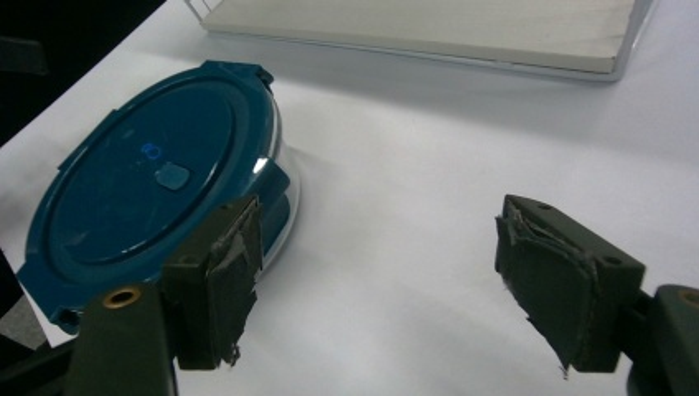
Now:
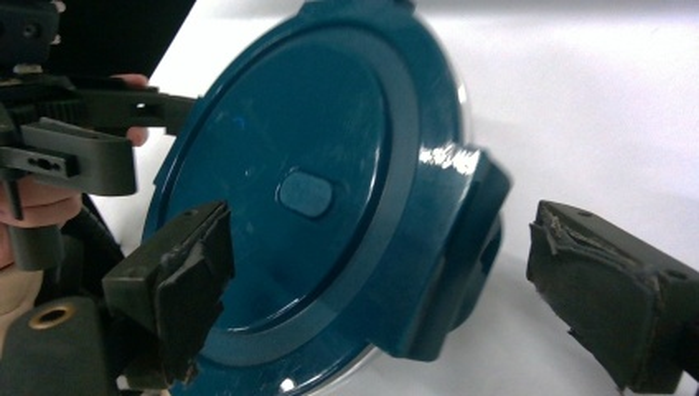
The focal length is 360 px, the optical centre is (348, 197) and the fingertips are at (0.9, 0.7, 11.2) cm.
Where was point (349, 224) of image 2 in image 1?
[194, 193]
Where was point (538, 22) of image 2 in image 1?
[352, 103]
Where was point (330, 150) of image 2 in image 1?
[193, 152]
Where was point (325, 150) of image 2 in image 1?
[190, 152]
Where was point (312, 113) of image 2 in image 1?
[185, 129]
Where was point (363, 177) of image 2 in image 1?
[208, 168]
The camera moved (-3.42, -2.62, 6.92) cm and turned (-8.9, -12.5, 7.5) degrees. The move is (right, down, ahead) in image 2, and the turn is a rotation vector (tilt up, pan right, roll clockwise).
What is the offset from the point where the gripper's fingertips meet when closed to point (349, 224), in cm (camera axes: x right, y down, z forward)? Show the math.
Match in image 1: (194, 193)
Lens distortion: small
Corrected for the turn = (194, 193) rotated by (8.9, 12.5, -7.5) degrees = (276, 153)
Shift in x = 276 - 349 = -73 px
Pixels from centre = 276 - 348 = -72 px
Depth = (focal length * move right - pixels from centre * move ahead) / shift = (360 * (-3.42) - (-72) * 6.92) / (-73) = (-1231.2 - (-498.24)) / (-73) = -732.96 / (-73) = 10.0 cm
Right of the camera = (x - centre x) * depth / focal length = (349 - 348) * 10.0 / 360 = 0.0 cm
Down from the camera = (y - centre y) * depth / focal length = (224 - 197) * 10.0 / 360 = 0.8 cm
Offset = (right, down, depth) - fingertips = (0.0, 0.8, 10.0) - (0.9, 0.7, 11.2) = (-0.9, 0.1, -1.2) cm
Between the fingers? yes
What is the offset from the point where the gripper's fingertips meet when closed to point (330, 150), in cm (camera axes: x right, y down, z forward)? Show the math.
Match in image 1: (193, 152)
Lens distortion: small
Corrected for the turn = (193, 152) rotated by (8.9, 12.5, -7.5) degrees = (269, 114)
Shift in x = 269 - 330 = -61 px
Pixels from centre = 269 - 348 = -79 px
Depth = (focal length * move right - pixels from centre * move ahead) / shift = (360 * (-3.42) - (-79) * 6.92) / (-61) = (-1231.2 - (-546.68)) / (-61) = -684.52 / (-61) = 11.2 cm
Right of the camera = (x - centre x) * depth / focal length = (330 - 348) * 11.2 / 360 = -0.6 cm
Down from the camera = (y - centre y) * depth / focal length = (150 - 197) * 11.2 / 360 = -1.5 cm
Offset = (right, down, depth) - fingertips = (-0.6, -1.5, 11.2) - (0.9, 0.7, 11.2) = (-1.5, -2.2, 0.0) cm
Between the fingers? no
